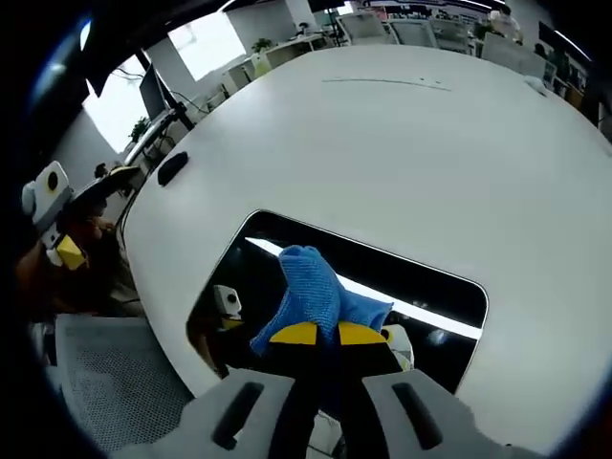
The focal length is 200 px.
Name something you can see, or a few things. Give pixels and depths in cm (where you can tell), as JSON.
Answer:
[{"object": "mesh chair", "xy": [105, 382]}, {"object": "white table", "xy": [402, 153], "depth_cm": 19.9}, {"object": "flat rectangular mirror", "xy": [382, 277]}, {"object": "blue cleaning cloth", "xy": [311, 292], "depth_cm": 10.1}]

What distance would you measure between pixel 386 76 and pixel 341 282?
1.561 ft

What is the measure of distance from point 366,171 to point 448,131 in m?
0.143

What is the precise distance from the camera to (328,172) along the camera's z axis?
0.699 ft

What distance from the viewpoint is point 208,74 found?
109.36 inches

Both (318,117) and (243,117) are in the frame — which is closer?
(318,117)

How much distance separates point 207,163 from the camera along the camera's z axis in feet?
1.098

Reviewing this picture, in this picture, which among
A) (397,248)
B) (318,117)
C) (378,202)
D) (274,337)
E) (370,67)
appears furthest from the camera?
(370,67)

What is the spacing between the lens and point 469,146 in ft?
0.587

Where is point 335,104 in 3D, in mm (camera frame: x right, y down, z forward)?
(36, -225, 304)

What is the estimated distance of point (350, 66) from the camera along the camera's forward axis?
0.443 m

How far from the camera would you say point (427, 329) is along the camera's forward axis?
0.107 metres

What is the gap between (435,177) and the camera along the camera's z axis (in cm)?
17.1

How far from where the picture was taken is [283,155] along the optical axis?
0.257 metres

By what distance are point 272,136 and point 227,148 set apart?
0.104m

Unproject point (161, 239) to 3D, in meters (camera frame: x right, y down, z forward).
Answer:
(-0.257, 0.012, 0.264)

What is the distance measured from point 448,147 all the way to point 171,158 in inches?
22.30

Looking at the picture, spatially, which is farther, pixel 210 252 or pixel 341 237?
pixel 210 252
